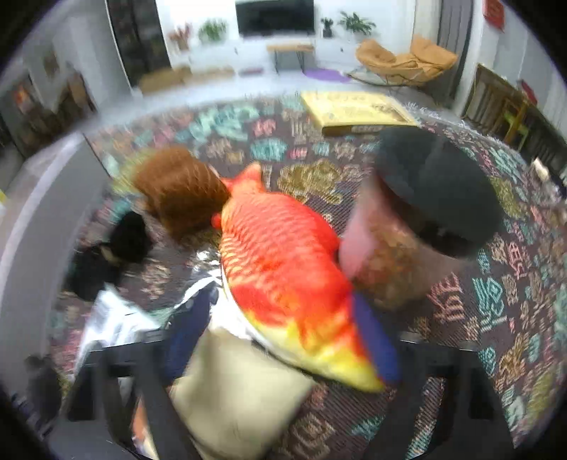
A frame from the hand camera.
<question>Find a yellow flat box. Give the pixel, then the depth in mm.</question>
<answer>(358,111), 310 mm</answer>
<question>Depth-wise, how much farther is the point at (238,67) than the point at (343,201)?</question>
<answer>~1828 mm</answer>
